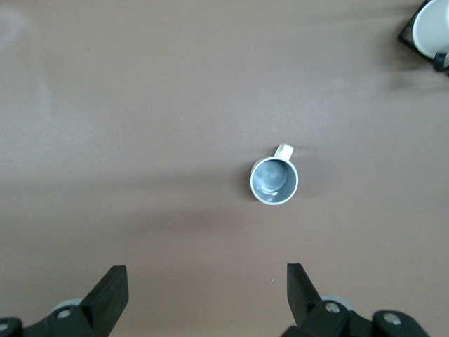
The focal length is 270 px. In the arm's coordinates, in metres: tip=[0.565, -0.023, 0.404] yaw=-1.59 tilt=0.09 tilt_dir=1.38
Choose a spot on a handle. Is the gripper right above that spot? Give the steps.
Handle: at (284, 151)
Where the gripper would land: (237, 178)
Gap right in the image ≈ 0.094 m
Gap up in the image ≈ 0.057 m
Image right, in the arm's axes = (cos(yaw), sin(yaw)) = (cos(-1.59), sin(-1.59)) = (-0.019, -1.000)
Image up, in the arm's axes = (-sin(yaw), cos(yaw)) = (1.000, -0.019)
Move = gap right × image right + gap up × image up = 0.094 × (-0.019, -1.000) + 0.057 × (1.000, -0.019) = (0.055, -0.095) m
Goal = tip + move = (0.565, -0.023) + (0.055, -0.095) = (0.620, -0.118) m
Length of the move = √(0.055² + (-0.095)²) = 0.110 m
Lined up (within 0.02 m)? 0.110 ≥ 0.02, so no
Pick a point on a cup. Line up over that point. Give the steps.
Cup: at (275, 179)
Where the gripper would land: (237, 178)
Gap right in the image ≈ 0.079 m
Gap up in the image ≈ -0.002 m
Image right, in the arm's axes = (cos(yaw), sin(yaw)) = (cos(-1.59), sin(-1.59)) = (-0.019, -1.000)
Image up, in the arm's axes = (-sin(yaw), cos(yaw)) = (1.000, -0.019)
Move = gap right × image right + gap up × image up = 0.079 × (-0.019, -1.000) + (-0.002) × (1.000, -0.019) = (-0.004, -0.079) m
Goal = tip + move = (0.565, -0.023) + (-0.004, -0.079) = (0.561, -0.102) m
Length of the move = √((-0.004)² + (-0.079)²) = 0.079 m
Lined up before moving (within 0.02 m)? 0.079 ≥ 0.02, so no
